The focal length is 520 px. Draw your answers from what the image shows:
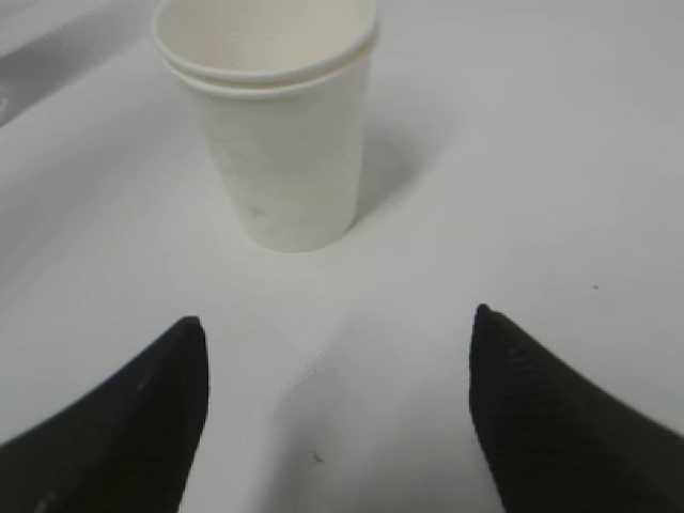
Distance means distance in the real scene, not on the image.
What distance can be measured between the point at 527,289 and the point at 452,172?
0.236 ft

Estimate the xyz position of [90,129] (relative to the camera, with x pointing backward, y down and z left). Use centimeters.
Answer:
(-28.8, -5.9, 13.8)

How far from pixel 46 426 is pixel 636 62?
33.4cm

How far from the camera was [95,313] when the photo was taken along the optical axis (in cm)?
20.4

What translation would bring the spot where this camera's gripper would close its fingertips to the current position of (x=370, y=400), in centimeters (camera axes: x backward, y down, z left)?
(-5.3, 2.9, -1.0)

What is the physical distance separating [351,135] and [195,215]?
0.090m

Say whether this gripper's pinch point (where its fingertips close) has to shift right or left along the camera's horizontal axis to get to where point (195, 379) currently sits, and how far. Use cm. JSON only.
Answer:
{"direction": "left", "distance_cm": 2.9}

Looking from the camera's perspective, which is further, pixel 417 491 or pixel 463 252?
pixel 463 252

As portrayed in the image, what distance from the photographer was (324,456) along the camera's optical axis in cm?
16.3

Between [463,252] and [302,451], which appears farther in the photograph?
[463,252]

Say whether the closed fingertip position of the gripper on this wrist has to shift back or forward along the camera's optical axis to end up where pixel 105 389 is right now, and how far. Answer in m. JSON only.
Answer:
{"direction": "back", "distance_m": 0.036}

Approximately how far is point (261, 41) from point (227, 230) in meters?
0.080

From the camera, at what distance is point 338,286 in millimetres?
207

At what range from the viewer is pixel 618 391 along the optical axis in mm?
172

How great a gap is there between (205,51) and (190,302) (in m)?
0.094

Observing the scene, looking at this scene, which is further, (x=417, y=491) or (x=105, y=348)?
(x=105, y=348)

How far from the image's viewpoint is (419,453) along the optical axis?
0.531ft

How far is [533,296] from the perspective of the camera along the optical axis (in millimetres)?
198

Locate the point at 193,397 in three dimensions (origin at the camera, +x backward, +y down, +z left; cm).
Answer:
(-10.8, 3.3, 3.1)

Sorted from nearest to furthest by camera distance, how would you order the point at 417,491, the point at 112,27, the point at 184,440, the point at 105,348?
the point at 184,440, the point at 417,491, the point at 105,348, the point at 112,27

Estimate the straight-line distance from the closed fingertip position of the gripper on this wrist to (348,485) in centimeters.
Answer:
6.0

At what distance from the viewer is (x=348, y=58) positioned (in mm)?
162

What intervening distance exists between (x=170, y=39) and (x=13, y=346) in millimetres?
127

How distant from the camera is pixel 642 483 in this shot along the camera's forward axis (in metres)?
0.061

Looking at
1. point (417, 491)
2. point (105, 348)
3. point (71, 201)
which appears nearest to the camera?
point (417, 491)

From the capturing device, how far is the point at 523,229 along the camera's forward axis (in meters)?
0.221

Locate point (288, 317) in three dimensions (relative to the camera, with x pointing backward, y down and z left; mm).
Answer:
(-198, 31, 21)
